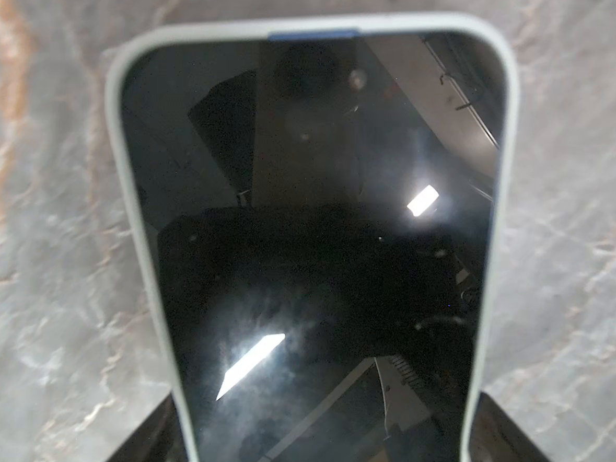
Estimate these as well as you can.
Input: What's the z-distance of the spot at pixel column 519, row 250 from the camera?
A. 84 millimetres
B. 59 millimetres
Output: A.
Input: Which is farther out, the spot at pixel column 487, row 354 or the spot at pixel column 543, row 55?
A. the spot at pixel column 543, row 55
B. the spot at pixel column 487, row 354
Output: B.
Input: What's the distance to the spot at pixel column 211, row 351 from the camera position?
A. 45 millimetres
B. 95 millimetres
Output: B.
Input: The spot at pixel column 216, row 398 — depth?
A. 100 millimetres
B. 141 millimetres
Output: A.
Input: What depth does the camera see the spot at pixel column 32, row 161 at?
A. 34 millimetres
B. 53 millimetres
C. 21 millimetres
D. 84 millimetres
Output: D.
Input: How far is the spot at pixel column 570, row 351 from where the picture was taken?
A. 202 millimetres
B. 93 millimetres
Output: B.
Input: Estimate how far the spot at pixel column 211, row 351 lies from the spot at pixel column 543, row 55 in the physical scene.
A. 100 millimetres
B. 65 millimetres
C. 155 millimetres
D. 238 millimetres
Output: A.
